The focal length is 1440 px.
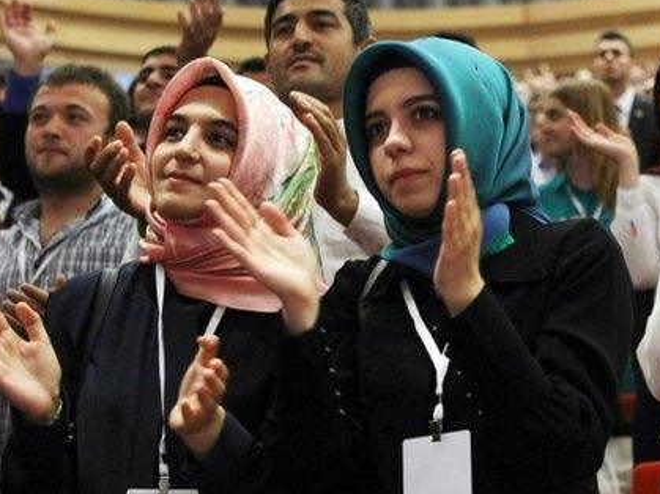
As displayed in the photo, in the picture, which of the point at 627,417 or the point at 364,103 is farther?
the point at 627,417

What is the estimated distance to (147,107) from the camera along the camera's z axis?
411cm

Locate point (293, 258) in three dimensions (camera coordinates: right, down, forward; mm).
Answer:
(-48, 16, 1919)

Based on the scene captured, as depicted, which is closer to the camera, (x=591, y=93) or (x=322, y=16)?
(x=322, y=16)

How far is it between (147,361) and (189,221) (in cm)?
22

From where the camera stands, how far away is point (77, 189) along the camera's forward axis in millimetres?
3316

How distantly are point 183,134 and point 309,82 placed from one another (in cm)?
94

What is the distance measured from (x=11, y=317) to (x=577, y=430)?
1.19 metres

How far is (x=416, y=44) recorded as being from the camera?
80.3 inches

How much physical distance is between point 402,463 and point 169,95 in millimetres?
730

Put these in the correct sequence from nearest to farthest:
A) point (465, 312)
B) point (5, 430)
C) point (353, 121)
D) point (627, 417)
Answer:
point (465, 312) < point (353, 121) < point (5, 430) < point (627, 417)

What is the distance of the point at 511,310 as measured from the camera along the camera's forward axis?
1925 mm

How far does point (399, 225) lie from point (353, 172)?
0.91 m

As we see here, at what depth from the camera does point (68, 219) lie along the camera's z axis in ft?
10.8

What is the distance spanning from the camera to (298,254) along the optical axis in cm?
193

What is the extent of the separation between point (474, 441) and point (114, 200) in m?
0.95

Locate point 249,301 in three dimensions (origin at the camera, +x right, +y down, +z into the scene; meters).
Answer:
(-0.12, 0.08, 2.13)

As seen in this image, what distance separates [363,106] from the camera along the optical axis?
7.01ft

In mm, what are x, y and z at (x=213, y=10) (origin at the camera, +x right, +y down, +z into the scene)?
(-283, -576, 3513)

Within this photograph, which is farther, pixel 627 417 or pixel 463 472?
pixel 627 417

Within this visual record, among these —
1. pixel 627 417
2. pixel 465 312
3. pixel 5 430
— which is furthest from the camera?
pixel 627 417

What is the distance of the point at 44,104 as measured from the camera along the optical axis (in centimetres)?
339

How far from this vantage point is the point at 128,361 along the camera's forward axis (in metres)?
2.11
